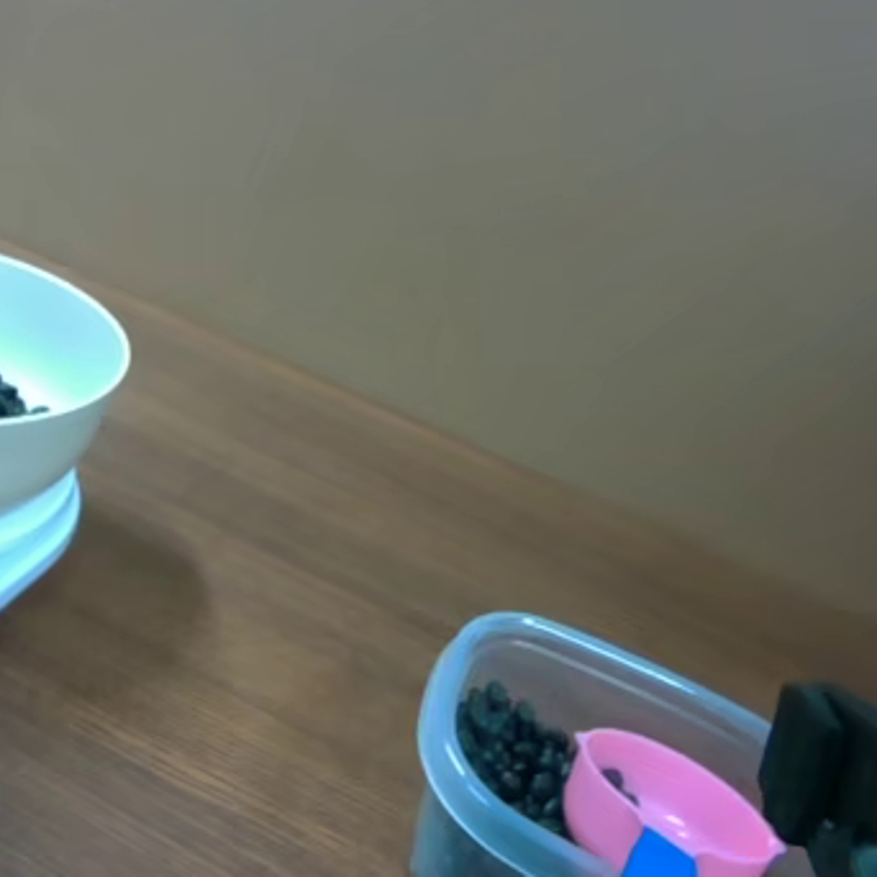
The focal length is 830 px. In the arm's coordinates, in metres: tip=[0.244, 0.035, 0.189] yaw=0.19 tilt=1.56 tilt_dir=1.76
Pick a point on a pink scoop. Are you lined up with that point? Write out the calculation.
Pink scoop: pixel (691, 809)
Where the gripper would land, going straight down: below the picture
Error right in the picture ≈ 0.183 m
Error up in the picture ≈ 0.160 m
Picture right, in the arm's axes = (cos(yaw), sin(yaw)) = (cos(0.19), sin(0.19)) = (0.982, 0.189)
Picture up, in the arm's axes = (-sin(yaw), cos(yaw)) = (-0.189, 0.982)
Move = error right * picture right + error up * picture up = 0.183 * (0.982, 0.189) + 0.160 * (-0.189, 0.982) = (0.149, 0.192) m
Goal = tip + move = (0.244, 0.035) + (0.149, 0.192) = (0.393, 0.227) m
Length of the move = sqrt(0.149^2 + 0.192^2) = 0.243 m
Lined up (within 0.02 m)? 0.243 >= 0.02, so no
